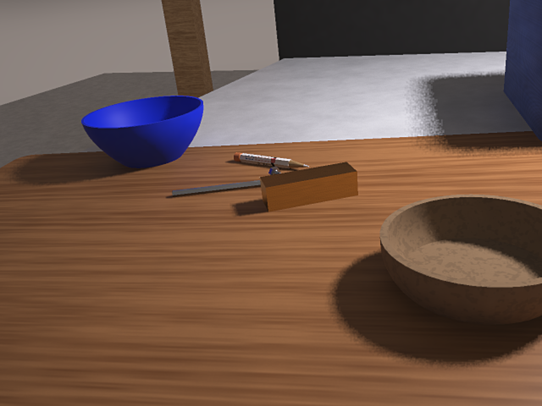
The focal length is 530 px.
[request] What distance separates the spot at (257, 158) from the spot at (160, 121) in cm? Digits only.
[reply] 10
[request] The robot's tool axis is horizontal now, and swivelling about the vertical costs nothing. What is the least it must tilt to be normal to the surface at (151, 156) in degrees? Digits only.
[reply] 38
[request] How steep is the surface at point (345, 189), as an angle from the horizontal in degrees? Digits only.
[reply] 90
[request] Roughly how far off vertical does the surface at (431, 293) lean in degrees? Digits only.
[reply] 10
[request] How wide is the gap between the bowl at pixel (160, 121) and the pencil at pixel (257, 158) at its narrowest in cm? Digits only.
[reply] 5
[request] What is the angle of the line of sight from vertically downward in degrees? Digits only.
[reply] 66
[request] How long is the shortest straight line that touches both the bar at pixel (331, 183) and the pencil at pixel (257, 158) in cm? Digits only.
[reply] 5
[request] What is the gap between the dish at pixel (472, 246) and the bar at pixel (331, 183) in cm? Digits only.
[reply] 9
